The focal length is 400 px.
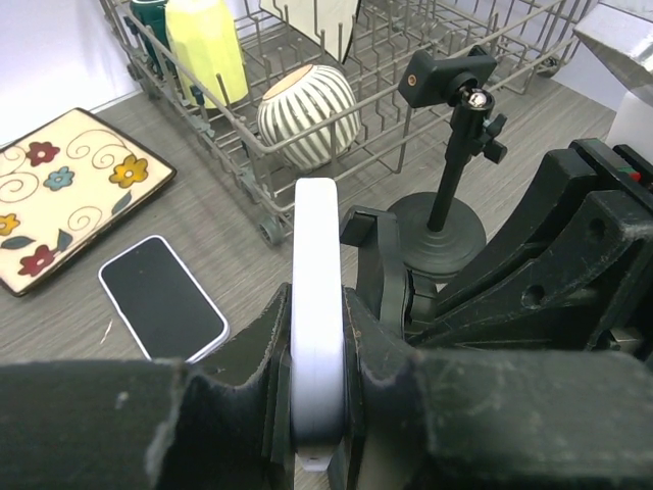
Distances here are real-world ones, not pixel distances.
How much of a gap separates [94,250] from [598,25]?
1.525 ft

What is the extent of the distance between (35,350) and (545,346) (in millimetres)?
423

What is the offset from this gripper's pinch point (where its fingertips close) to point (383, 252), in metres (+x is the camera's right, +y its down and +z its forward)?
(0.026, -0.016, 0.017)

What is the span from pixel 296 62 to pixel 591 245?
554 millimetres

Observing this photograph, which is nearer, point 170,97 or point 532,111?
point 170,97

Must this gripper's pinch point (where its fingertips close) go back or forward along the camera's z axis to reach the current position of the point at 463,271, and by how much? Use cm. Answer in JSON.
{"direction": "forward", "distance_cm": 3.7}

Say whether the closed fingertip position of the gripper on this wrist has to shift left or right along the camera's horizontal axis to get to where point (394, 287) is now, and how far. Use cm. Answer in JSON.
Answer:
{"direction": "right", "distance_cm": 2.9}

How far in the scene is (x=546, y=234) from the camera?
0.521ft

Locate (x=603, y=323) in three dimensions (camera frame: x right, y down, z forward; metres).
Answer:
(0.099, 0.027, 0.142)

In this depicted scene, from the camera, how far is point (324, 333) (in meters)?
0.100

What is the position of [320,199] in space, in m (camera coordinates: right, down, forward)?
(-0.002, -0.015, 0.123)

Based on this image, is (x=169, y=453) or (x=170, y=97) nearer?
(x=169, y=453)

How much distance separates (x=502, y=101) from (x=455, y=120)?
31.8 centimetres

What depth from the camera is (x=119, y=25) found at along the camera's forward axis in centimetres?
50.6

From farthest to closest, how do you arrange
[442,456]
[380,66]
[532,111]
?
[380,66] → [532,111] → [442,456]

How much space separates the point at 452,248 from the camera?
1.338 ft

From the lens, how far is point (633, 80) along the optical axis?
0.383ft

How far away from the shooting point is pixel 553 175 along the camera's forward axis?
0.152 metres

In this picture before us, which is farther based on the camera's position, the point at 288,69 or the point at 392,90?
the point at 288,69

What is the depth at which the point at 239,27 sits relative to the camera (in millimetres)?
659

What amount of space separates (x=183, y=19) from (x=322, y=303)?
43.5 centimetres

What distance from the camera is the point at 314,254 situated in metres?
0.114

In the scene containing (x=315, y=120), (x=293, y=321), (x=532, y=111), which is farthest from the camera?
(x=532, y=111)

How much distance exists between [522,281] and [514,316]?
0.048 feet

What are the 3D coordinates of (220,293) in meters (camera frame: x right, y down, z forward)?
(-0.107, 0.046, 0.402)

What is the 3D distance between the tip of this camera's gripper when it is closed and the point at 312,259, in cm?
3.9

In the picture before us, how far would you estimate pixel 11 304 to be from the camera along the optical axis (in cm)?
39.9
